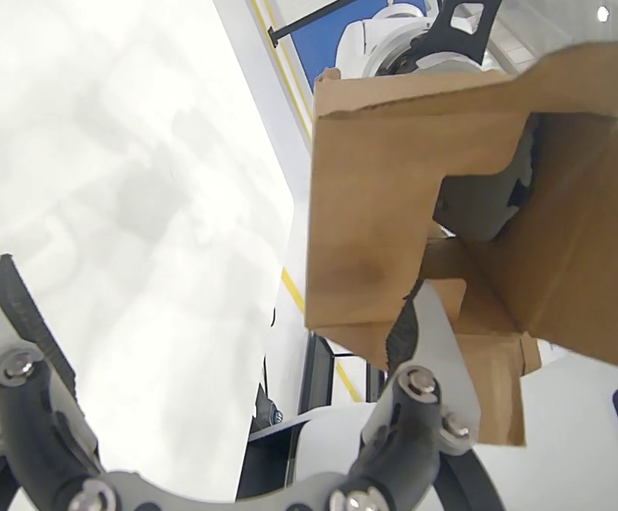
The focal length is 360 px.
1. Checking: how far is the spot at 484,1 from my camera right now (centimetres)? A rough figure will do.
Approximately 24 centimetres.
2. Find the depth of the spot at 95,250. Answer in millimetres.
The spot at 95,250 sits about 266 millimetres away.
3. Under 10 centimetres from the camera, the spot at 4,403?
yep
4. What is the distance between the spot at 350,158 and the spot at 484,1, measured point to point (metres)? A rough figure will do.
Around 0.20 metres, point to point.
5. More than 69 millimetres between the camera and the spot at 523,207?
yep
